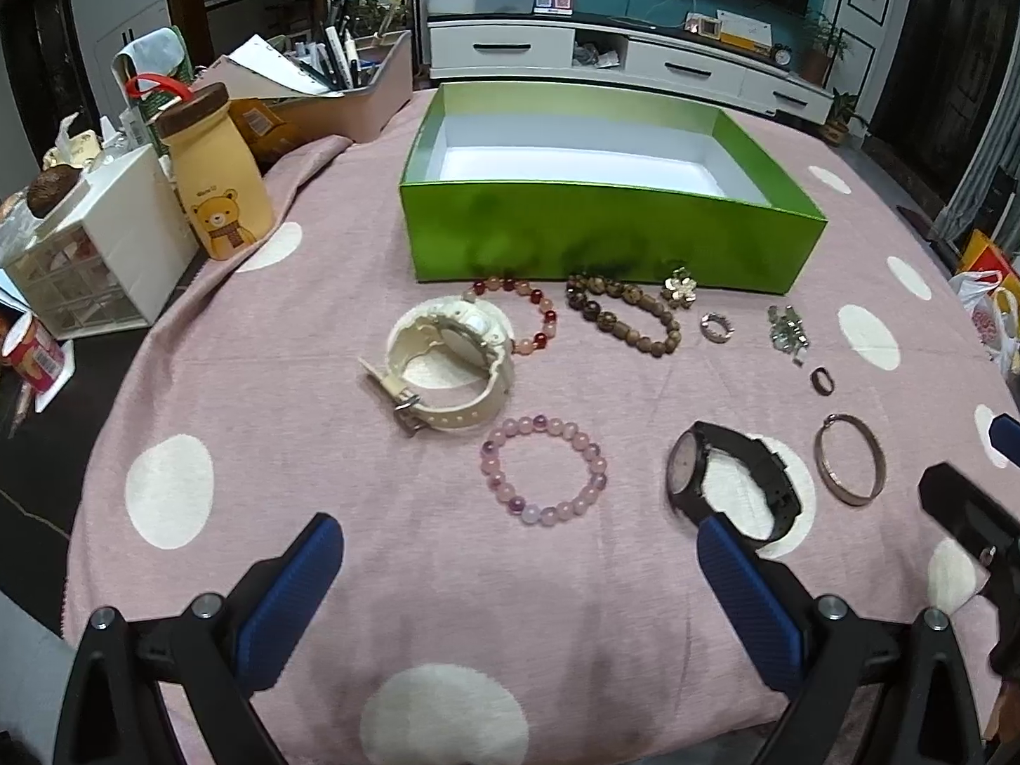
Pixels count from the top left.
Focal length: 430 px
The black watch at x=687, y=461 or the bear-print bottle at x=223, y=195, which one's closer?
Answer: black watch
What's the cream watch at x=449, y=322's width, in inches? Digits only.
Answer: 2.5
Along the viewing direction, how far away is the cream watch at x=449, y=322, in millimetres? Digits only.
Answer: 209
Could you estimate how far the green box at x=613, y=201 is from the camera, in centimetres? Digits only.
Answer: 22.2
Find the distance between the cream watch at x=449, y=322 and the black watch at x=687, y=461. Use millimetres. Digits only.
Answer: 131
